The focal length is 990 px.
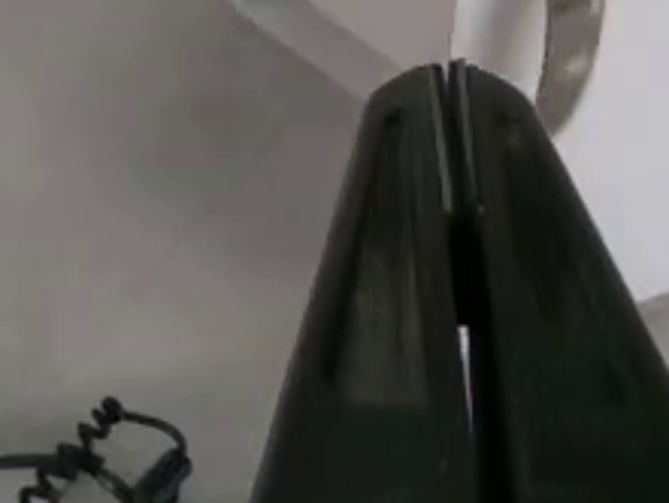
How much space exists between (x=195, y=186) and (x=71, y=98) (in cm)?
16.9

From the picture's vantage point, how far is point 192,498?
100.9cm

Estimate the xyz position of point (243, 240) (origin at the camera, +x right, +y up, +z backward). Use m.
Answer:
(-0.095, 0.014, -1.053)

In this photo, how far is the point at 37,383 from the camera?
3.443 ft

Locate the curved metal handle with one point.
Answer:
(558, 19)

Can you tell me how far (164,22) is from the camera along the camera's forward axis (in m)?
1.088

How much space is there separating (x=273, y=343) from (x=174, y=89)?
0.297m

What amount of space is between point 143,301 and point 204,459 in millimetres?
173

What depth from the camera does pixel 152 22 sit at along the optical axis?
1.090 metres

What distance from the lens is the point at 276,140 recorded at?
1067 mm

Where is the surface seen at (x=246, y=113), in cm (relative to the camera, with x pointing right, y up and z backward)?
(-9.5, 15.1, -107.4)

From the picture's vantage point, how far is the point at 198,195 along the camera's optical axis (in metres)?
1.065

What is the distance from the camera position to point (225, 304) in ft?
3.432

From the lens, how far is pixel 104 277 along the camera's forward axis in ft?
3.489
